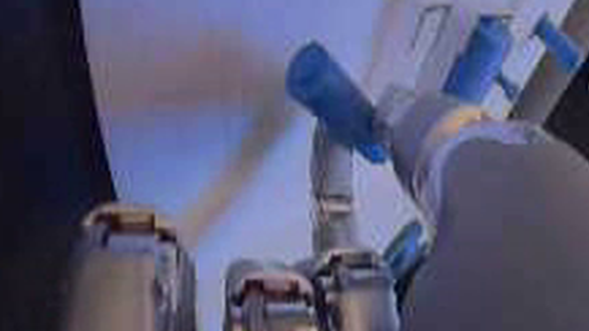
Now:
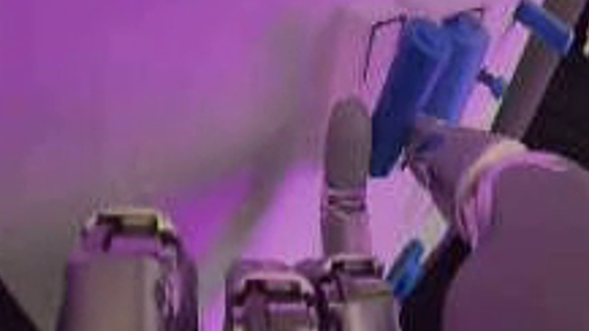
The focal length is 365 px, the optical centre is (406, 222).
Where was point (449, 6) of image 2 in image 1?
[483, 7]
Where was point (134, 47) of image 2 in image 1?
out of view
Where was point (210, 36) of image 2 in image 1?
out of view
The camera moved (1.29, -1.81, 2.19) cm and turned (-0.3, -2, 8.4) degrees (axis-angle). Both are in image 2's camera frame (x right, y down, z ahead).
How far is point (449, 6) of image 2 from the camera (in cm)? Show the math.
In image 1: (483, 7)
Lens distortion: too large to triangulate
Estimated depth ≈ 16.4 cm
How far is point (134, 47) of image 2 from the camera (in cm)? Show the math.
In image 1: out of view, so can't triangulate
Estimated depth ≈ 6.3 cm
